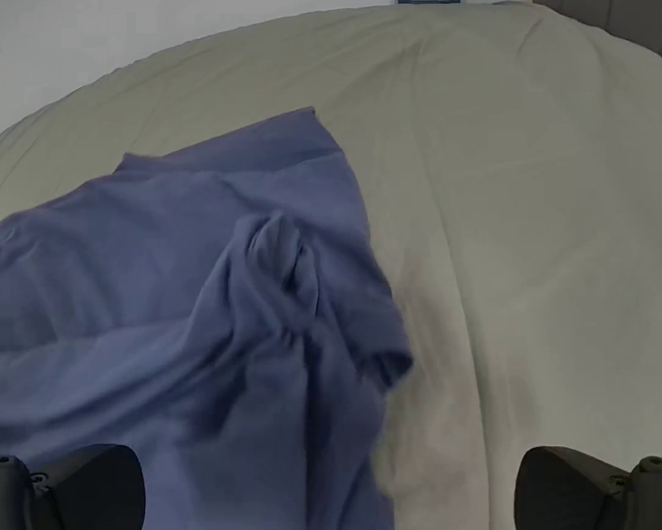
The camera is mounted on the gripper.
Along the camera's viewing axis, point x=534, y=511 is 80 mm out.
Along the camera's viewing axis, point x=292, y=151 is 263 mm out.
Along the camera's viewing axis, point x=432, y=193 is 231 mm out.
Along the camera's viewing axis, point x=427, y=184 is 236 mm out.
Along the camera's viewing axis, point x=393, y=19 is 515 mm out.
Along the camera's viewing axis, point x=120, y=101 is 476 mm out.
